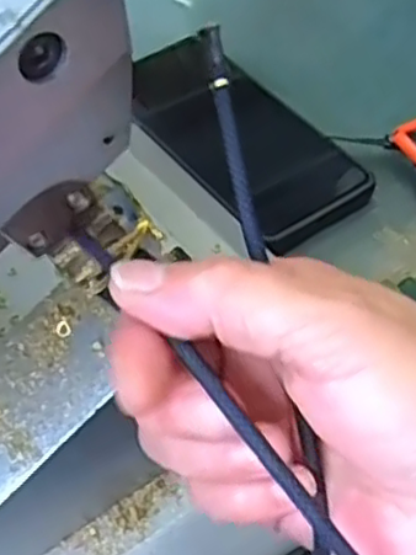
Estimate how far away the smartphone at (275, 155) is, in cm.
45.0
